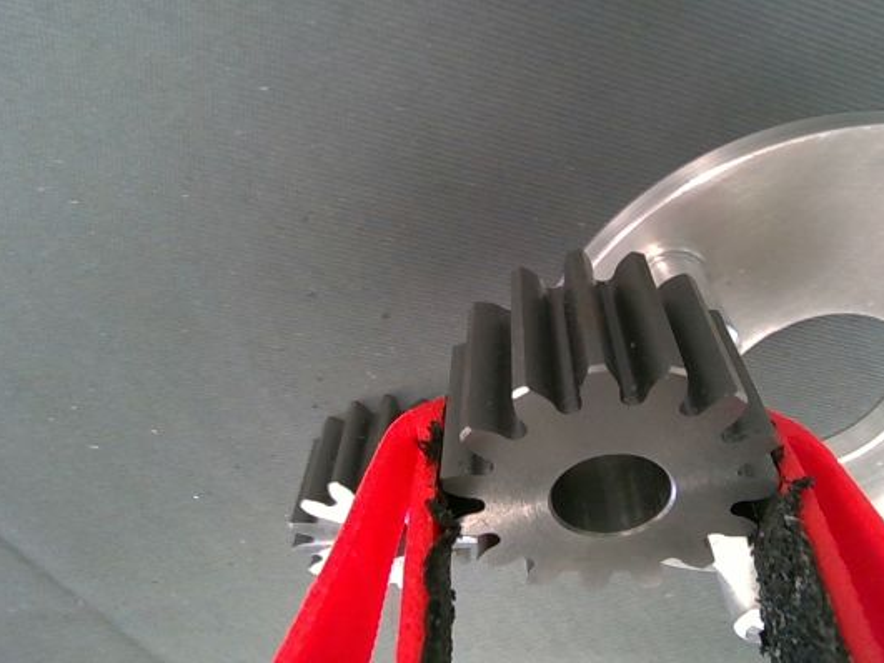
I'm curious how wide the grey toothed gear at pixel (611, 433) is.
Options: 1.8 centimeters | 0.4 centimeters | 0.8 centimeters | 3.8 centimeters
3.8 centimeters
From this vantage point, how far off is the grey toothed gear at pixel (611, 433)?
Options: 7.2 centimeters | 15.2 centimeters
7.2 centimeters
